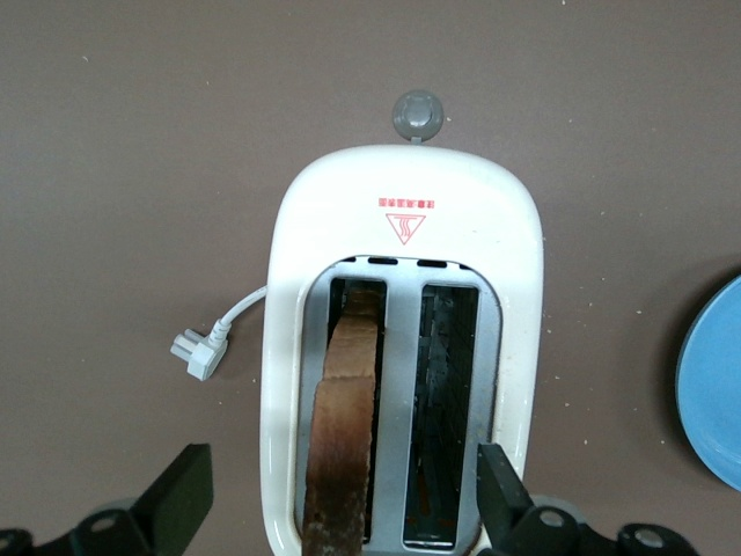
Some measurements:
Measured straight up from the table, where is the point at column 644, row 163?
approximately 0.0 cm
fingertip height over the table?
approximately 20.3 cm
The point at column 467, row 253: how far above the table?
approximately 16.1 cm
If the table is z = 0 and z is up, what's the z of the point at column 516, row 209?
approximately 15.8 cm
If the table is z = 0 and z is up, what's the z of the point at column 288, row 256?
approximately 16.1 cm
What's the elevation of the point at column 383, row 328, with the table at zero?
approximately 14.9 cm
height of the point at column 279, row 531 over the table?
approximately 16.0 cm
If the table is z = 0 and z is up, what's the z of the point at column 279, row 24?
approximately 0.0 cm
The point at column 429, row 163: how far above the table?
approximately 15.9 cm
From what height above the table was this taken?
approximately 35.9 cm
